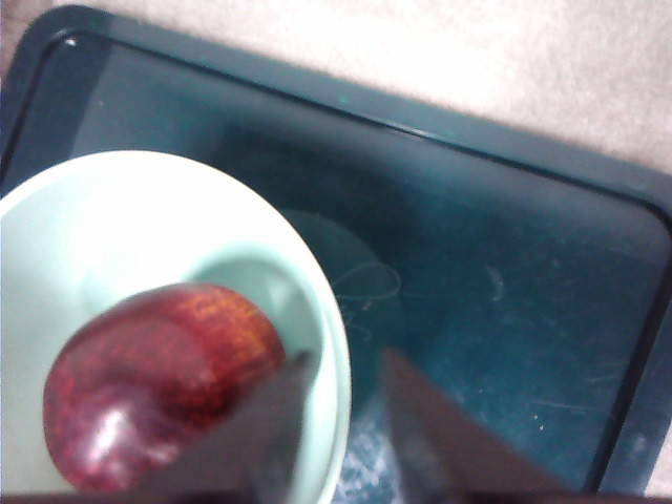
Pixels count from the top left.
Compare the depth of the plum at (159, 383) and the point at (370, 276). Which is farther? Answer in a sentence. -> Of the plum at (159, 383) and the point at (370, 276), the more distant from the viewpoint is the point at (370, 276).
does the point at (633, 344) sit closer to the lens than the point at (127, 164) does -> no
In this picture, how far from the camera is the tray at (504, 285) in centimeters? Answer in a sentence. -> In camera coordinates, the tray at (504, 285) has a depth of 15.5 centimetres.
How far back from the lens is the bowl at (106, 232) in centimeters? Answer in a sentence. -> Seen from the camera, the bowl at (106, 232) lies at a depth of 14.6 centimetres.
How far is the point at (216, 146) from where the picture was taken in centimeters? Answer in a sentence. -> The photo places the point at (216, 146) at a depth of 17.9 centimetres.
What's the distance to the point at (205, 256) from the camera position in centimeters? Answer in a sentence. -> Along the camera's viewing axis, the point at (205, 256) is 15.3 centimetres out.
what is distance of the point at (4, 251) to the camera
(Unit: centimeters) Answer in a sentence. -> Relative to the camera, the point at (4, 251) sits at a depth of 13.2 centimetres.
